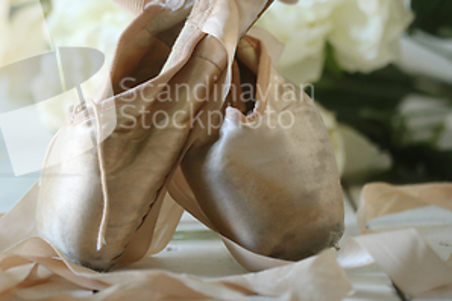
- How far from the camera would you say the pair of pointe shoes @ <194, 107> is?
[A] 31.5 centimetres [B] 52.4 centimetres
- [B]
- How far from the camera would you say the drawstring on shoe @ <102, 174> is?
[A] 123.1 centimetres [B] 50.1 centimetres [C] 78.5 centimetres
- [B]
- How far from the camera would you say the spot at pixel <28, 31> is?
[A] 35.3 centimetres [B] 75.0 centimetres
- [B]
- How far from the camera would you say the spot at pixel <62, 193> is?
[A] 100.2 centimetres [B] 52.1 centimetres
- [B]
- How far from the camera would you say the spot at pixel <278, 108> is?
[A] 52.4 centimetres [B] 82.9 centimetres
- [A]
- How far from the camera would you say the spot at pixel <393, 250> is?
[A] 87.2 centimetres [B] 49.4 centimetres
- [B]
